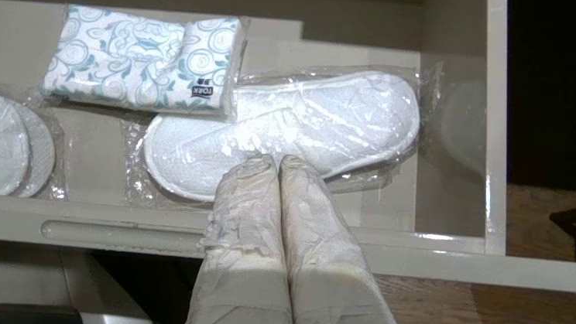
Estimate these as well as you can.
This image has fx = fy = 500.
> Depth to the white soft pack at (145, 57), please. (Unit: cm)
49.9
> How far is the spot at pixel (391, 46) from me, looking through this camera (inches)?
22.4
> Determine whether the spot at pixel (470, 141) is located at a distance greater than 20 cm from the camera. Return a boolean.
true
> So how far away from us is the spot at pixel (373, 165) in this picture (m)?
0.510
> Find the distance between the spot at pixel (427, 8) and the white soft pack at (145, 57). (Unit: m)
0.301
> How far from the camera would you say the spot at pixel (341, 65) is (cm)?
55.9
